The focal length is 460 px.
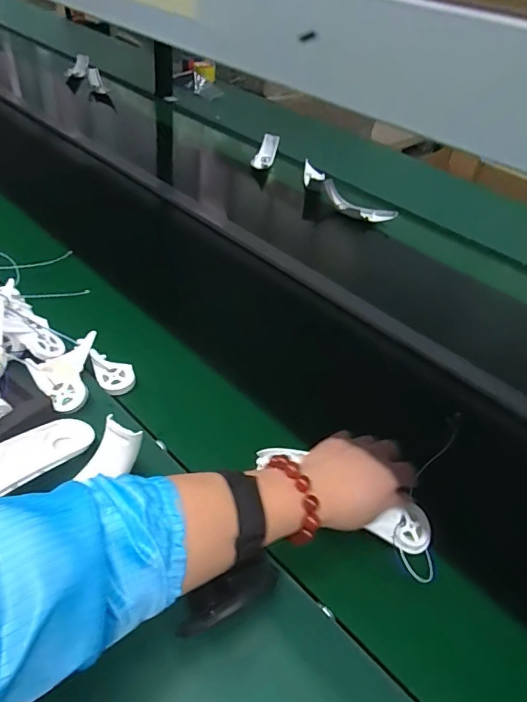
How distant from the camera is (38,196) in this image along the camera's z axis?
182.8 cm

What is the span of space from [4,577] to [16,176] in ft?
6.177

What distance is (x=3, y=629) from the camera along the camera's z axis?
0.217 meters

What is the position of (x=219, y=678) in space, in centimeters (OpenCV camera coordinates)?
(-3.7, 27.2, 37.9)

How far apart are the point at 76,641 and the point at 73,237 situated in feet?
6.654

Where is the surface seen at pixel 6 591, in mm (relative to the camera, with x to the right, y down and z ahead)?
(-127, 119, 227)

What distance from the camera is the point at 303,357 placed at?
145.5 centimetres

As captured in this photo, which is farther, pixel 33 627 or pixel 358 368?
pixel 358 368

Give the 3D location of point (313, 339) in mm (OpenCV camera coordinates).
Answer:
(158, -35, 1440)

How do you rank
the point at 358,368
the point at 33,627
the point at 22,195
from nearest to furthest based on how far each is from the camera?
1. the point at 33,627
2. the point at 358,368
3. the point at 22,195

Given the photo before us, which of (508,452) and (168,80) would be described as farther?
(168,80)

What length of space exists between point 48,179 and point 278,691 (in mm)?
1906

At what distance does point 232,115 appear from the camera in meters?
1.587

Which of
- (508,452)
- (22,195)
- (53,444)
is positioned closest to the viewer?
(53,444)

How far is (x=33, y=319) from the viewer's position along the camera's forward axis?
618mm

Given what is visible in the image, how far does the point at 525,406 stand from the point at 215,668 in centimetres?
54.7

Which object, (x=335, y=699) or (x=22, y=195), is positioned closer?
(x=335, y=699)

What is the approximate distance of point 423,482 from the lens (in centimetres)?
79.5

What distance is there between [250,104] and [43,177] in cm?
85.4

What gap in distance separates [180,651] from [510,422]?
1.977 ft

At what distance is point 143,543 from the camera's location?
27.9 centimetres

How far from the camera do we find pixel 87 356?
1.978 ft

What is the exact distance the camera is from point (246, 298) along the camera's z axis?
162.7 cm
